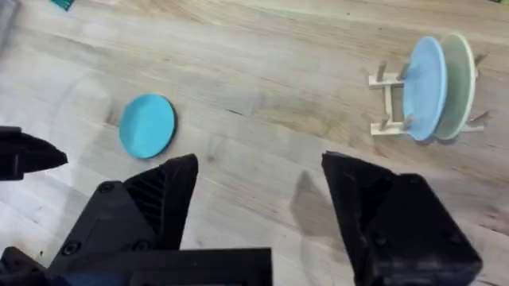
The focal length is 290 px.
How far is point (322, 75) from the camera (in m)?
0.43
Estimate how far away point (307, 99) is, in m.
0.43
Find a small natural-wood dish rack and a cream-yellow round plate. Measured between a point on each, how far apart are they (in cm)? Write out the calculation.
Small natural-wood dish rack: pixel (388, 103), depth ≈ 39.0 cm
Cream-yellow round plate: pixel (458, 83), depth ≈ 29.1 cm
Difference in the image plane ≈ 2.7 cm
Depth difference = 39.0 − 29.1 = 9.9 cm
Straight-line distance = √(difference in the image plane² + depth difference²) = √(2.7² + 9.9²) = 10.3 cm
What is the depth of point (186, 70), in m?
0.51
